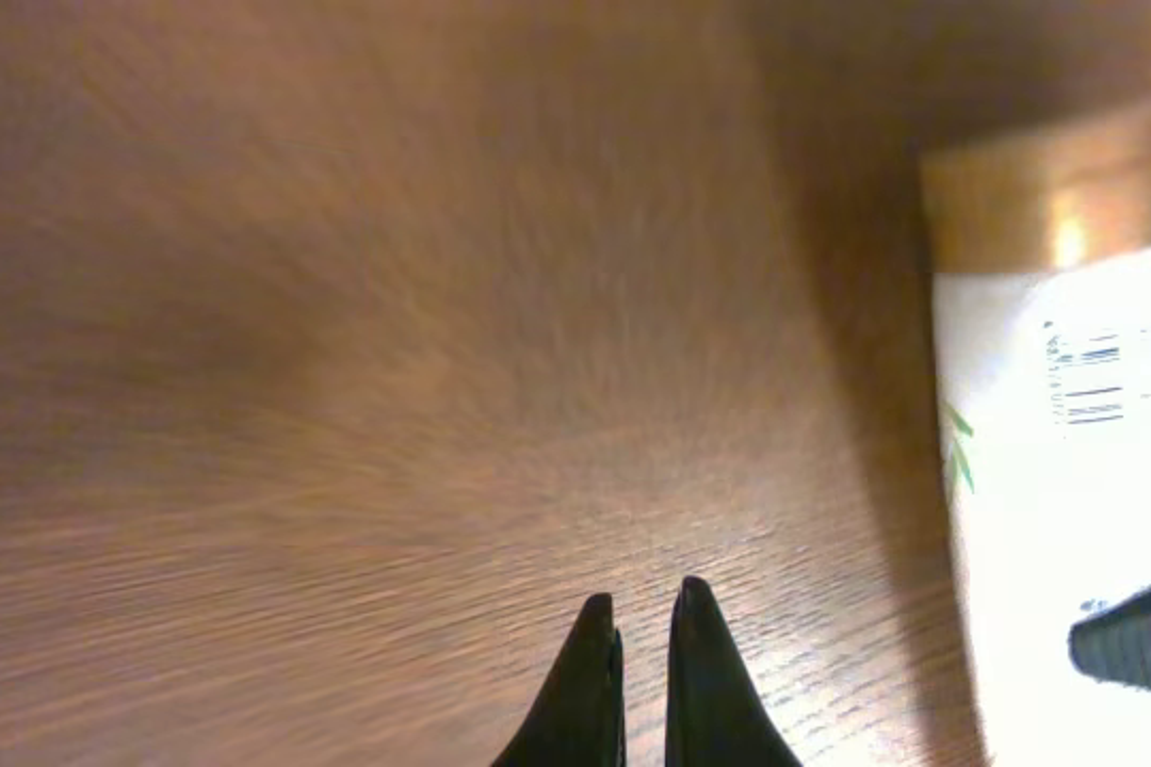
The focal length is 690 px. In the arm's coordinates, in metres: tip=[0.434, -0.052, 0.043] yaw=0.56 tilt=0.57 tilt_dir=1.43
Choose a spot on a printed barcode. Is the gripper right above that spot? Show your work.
Printed barcode: pixel (1081, 354)
Where the gripper would land: (526, 534)
Error right in the picture ≈ 0.117 m
Error up in the picture ≈ 0.040 m
Picture right, in the arm's axes = (cos(yaw), sin(yaw)) = (cos(0.56), sin(0.56)) = (0.847, 0.531)
Picture up, in the arm's axes = (-sin(yaw), cos(yaw)) = (-0.531, 0.847)
Move = error right · picture right + error up · picture up = 0.117 · (0.847, 0.531) + 0.040 · (-0.531, 0.847) = (0.078, 0.096) m
Goal = tip + move = (0.434, -0.052) + (0.078, 0.096) = (0.512, 0.044) m
Length of the move = √(0.078² + 0.096²) = 0.124 m
Lined up (within 0.02 m)? 0.124 ≥ 0.02, so no
